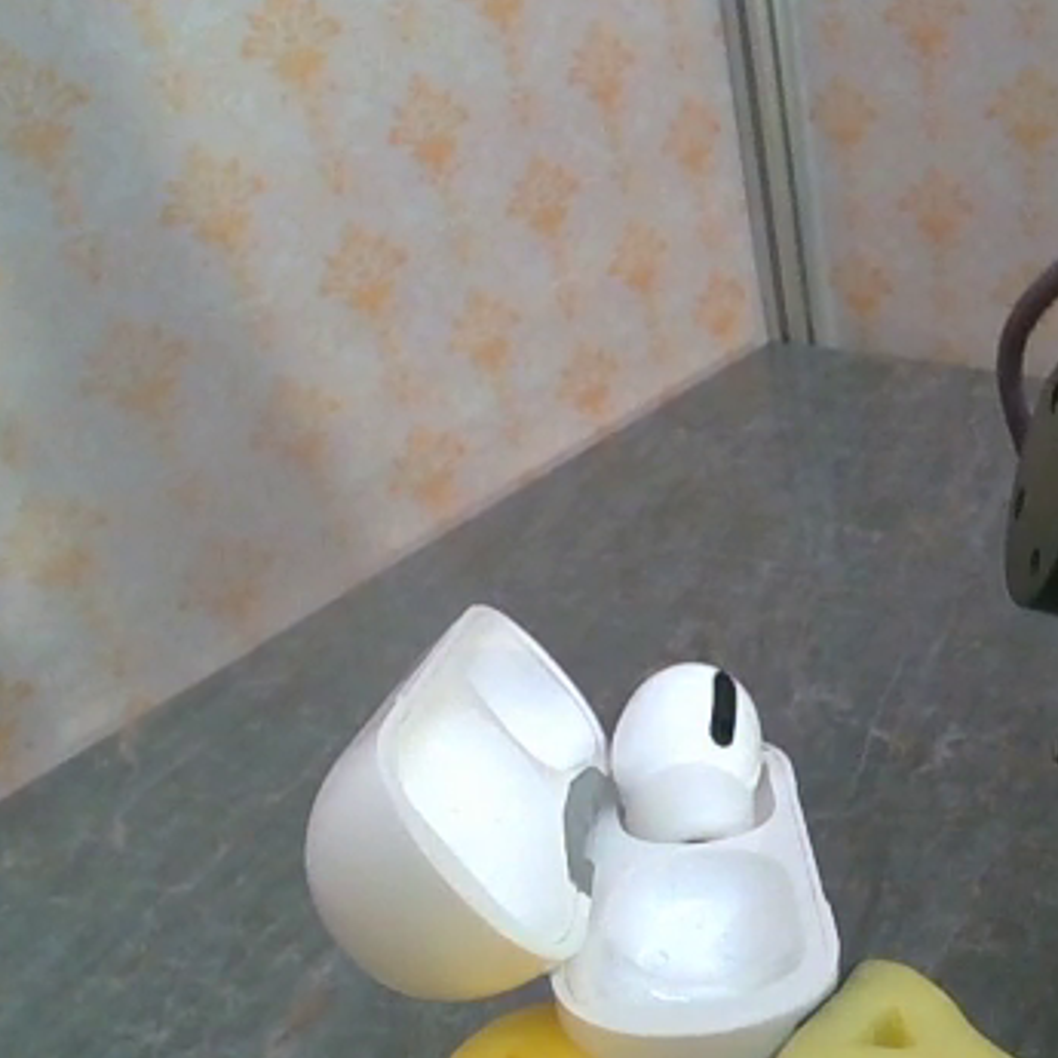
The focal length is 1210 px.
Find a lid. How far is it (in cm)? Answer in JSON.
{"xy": [437, 811], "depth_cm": 8.2}
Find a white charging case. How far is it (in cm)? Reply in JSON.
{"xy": [691, 933], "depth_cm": 9.1}
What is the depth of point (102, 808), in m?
0.564
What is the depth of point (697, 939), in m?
0.090
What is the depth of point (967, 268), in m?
0.844
